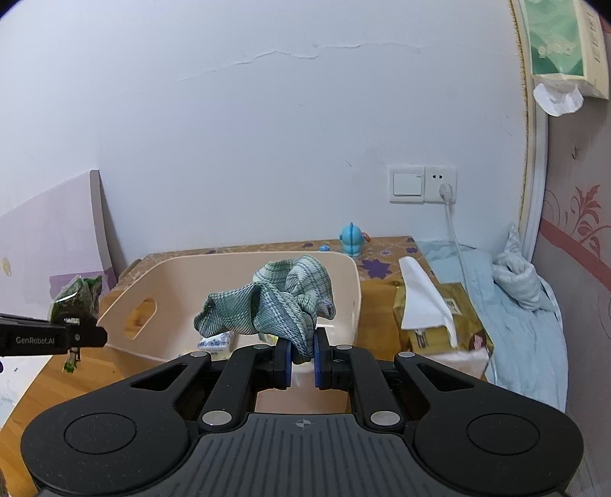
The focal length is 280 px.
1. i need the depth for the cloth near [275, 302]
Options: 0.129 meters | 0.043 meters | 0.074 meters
0.129 meters
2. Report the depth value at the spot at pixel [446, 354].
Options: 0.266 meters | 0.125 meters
0.266 meters
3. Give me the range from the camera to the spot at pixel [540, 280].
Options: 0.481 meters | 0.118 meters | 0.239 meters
0.481 meters
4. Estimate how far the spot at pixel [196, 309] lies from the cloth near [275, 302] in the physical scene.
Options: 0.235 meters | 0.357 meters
0.357 meters
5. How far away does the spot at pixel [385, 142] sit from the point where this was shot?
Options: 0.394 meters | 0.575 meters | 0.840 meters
0.575 meters
